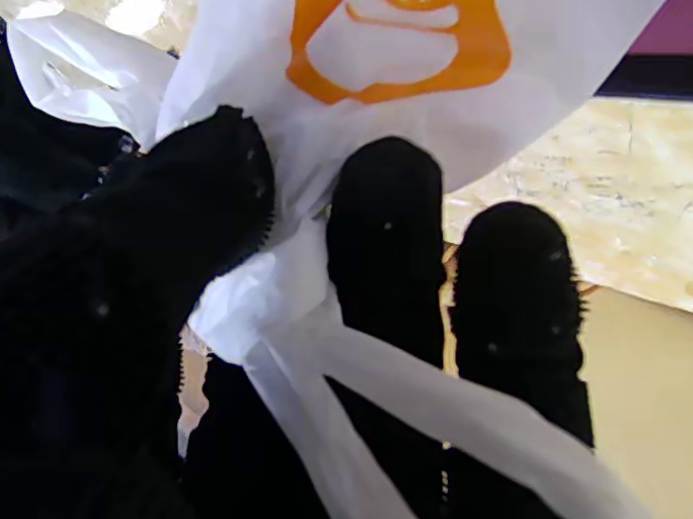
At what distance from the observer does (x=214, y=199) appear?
80 mm

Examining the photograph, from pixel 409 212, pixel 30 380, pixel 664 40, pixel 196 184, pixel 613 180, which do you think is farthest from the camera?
pixel 613 180

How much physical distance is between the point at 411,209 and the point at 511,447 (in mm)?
43

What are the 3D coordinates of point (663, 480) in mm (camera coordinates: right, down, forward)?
(174, 125, 355)

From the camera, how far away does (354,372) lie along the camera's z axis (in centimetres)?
9.5

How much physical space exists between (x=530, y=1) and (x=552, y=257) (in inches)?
2.17

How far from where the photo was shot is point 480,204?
0.404 meters

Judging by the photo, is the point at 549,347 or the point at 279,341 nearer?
the point at 279,341

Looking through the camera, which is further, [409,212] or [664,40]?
[664,40]

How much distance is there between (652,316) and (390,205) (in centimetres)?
35.0

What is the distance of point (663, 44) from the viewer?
0.175 m

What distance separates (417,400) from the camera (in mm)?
94

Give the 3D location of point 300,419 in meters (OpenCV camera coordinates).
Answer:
(-0.008, 0.027, 0.093)

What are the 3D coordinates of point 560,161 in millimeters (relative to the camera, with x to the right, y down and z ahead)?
(109, -52, 322)

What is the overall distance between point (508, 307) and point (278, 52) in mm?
68

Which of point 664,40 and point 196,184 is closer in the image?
point 196,184

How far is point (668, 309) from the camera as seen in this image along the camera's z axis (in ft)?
1.300

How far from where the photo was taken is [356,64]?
0.117m

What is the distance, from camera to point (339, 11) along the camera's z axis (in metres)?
0.116

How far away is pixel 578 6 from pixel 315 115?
0.201ft

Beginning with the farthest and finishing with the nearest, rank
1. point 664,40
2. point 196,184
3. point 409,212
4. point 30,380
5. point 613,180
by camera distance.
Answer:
point 613,180
point 664,40
point 409,212
point 196,184
point 30,380

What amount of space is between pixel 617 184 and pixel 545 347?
22.9 cm

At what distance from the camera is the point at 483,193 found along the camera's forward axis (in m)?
0.388
